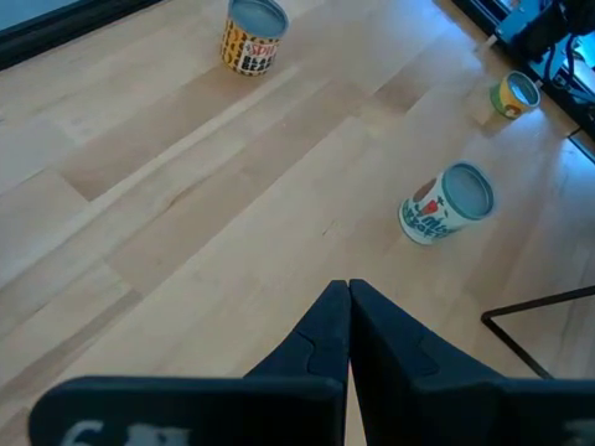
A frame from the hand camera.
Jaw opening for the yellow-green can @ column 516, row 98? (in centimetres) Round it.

That'd be about 8 centimetres.

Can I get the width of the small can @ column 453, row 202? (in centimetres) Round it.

Looks like 6 centimetres.

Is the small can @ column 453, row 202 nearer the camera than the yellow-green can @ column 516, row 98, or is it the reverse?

Going with the small can.

